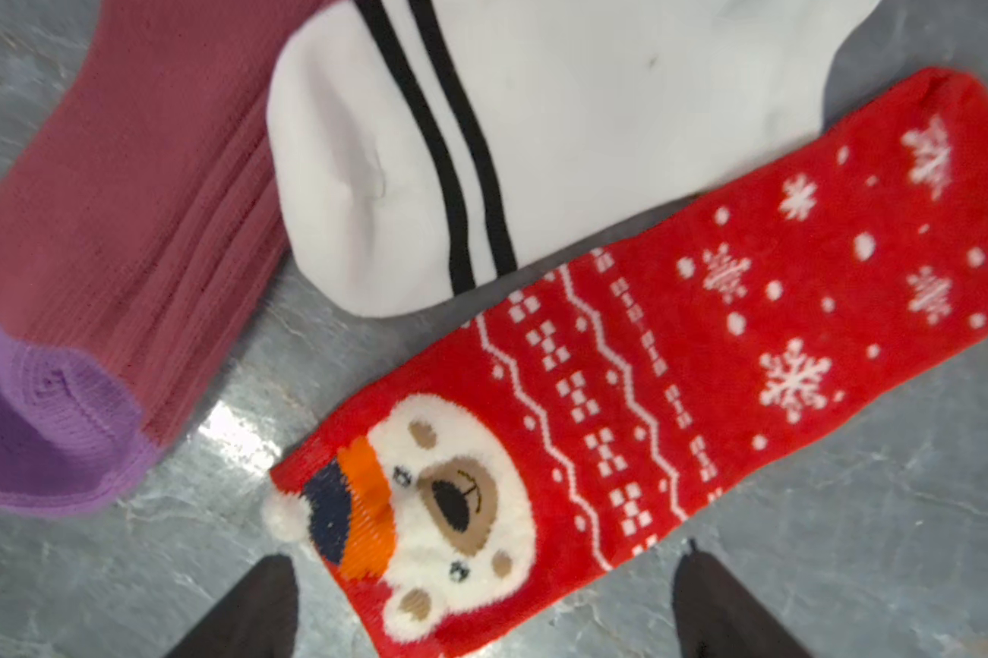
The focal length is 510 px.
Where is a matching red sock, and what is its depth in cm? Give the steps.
Pixel: (686, 351)
Edge pixels: (594, 249), (736, 485)
Span in pixels = √((736 - 594)² + (485 - 249)²) = 275 px
True span ≈ 8.2 cm
Depth = focal length · true span / span in pixels = 510 · 8.2 / 275 = 15.2 cm
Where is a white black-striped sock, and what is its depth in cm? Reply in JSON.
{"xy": [528, 107], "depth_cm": 14.9}
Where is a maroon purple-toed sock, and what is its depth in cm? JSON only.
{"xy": [149, 177], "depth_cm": 13.1}
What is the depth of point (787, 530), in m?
0.17
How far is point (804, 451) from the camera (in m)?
0.17
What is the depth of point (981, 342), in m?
0.18
